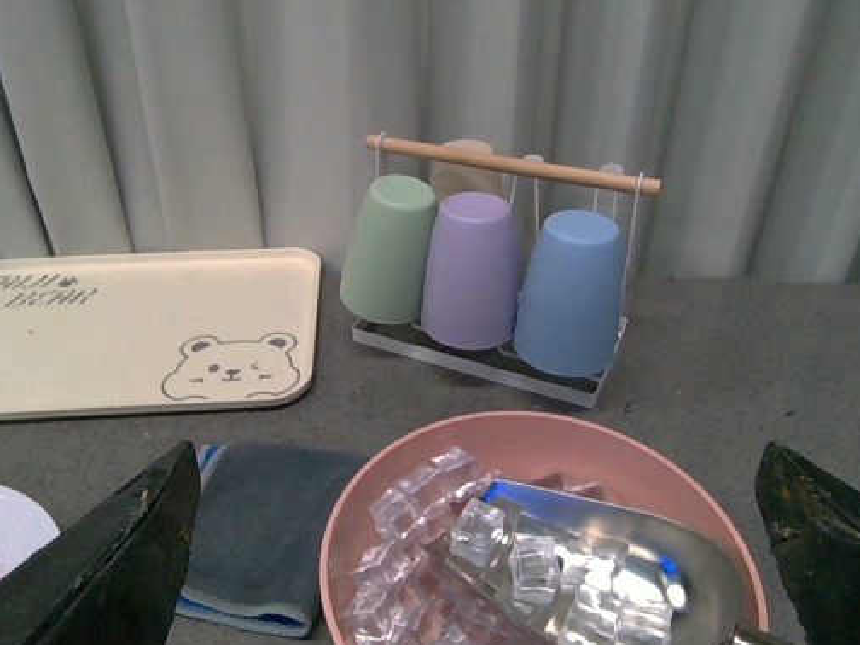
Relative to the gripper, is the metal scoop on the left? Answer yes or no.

No.

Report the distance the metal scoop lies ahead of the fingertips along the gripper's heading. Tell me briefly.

12.3 centimeters more.

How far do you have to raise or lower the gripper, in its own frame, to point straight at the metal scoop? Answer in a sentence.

The metal scoop is 18.5 centimeters down.

